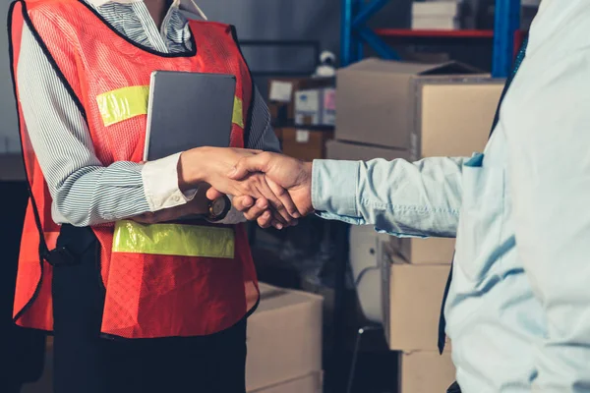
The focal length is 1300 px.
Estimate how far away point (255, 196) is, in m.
2.770
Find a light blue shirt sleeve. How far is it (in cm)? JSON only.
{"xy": [390, 195], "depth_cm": 249.0}
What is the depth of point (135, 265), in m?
2.692
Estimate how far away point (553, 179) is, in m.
1.943
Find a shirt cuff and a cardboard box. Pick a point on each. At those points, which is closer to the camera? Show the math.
Shirt cuff: at (164, 184), depth ≈ 260.8 cm
Cardboard box: at (415, 106), depth ≈ 374.4 cm
Compare the depths: 260.8 < 374.4
Closer: shirt cuff
